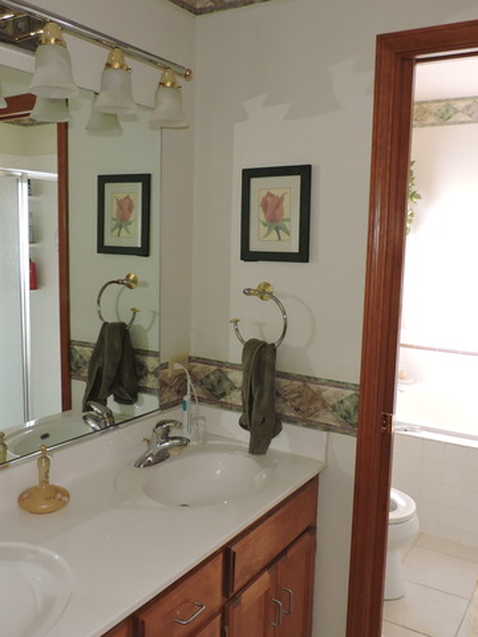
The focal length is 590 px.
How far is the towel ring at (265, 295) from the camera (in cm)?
200.6
